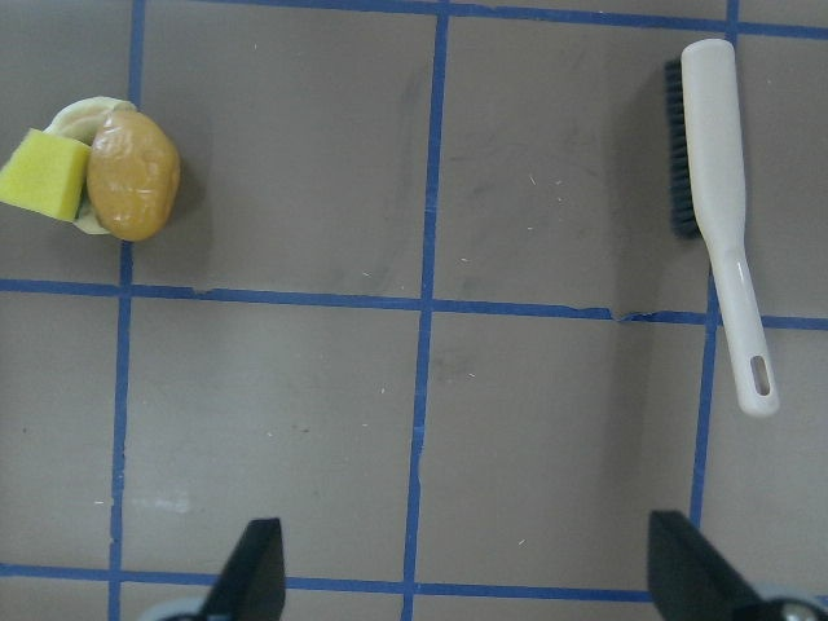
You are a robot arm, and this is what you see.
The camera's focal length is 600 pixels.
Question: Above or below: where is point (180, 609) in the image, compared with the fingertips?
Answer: below

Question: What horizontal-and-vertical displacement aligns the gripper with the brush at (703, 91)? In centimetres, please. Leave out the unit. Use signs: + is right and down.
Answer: 19.4, -18.9

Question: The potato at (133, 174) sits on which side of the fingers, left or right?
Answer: left

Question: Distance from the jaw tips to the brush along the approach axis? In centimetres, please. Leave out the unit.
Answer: 29.9

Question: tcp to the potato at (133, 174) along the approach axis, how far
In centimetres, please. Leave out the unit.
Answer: 27.5

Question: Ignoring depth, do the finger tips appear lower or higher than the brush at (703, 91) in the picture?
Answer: lower

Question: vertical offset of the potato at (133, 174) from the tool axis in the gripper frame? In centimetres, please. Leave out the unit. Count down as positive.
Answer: -12.7

